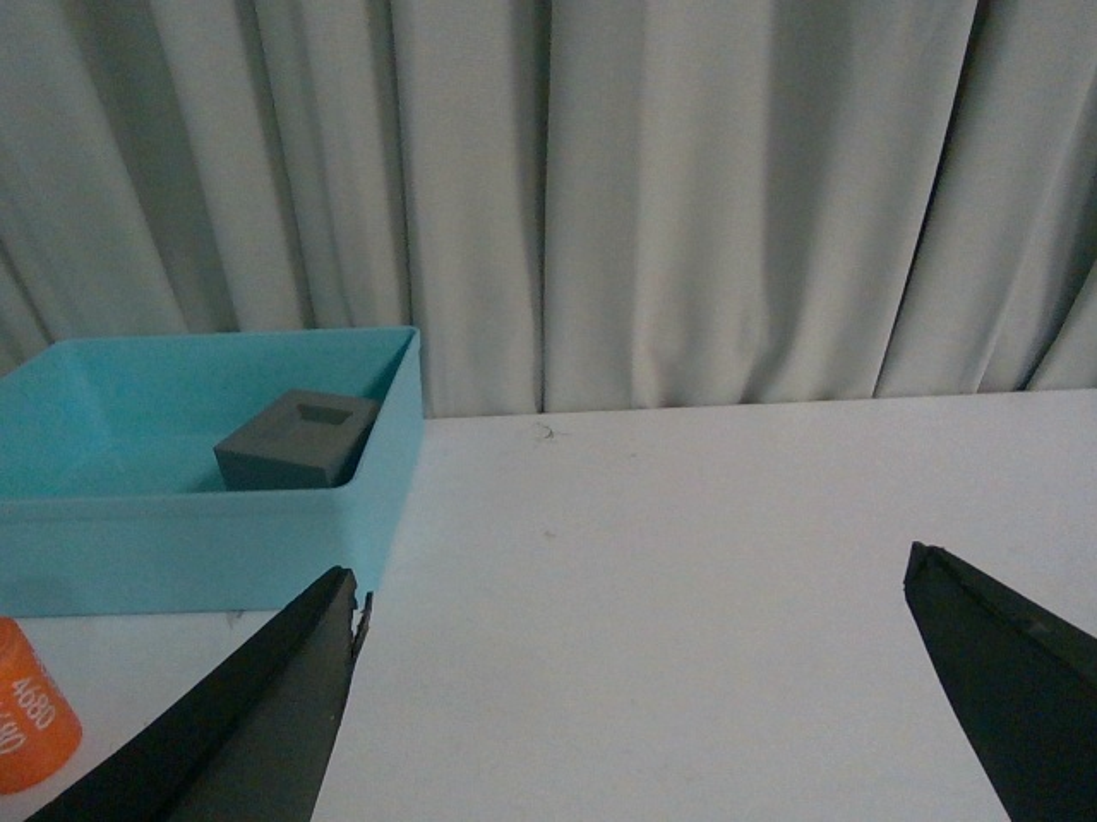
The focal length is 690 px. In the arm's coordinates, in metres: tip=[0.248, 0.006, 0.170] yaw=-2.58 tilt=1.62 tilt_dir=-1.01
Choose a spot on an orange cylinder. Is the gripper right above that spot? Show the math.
Orange cylinder: at (26, 728)
Going straight down, the gripper lands: below the picture
Error right in the picture ~ -0.274 m
Error up in the picture ~ 0.146 m
Picture right, in the arm's axes = (cos(yaw), sin(yaw)) = (cos(-2.58), sin(-2.58)) = (-0.846, -0.533)
Picture up, in the arm's axes = (-sin(yaw), cos(yaw)) = (0.533, -0.846)
Move = error right * picture right + error up * picture up = -0.274 * (-0.846, -0.533) + 0.146 * (0.533, -0.846) = (0.310, 0.023) m
Goal = tip + move = (0.248, 0.006) + (0.310, 0.023) = (0.558, 0.029) m
Distance to move = sqrt(0.310**2 + 0.023**2) = 0.311 m
Lined up (within 0.02 m)? 0.311 >= 0.02, so no
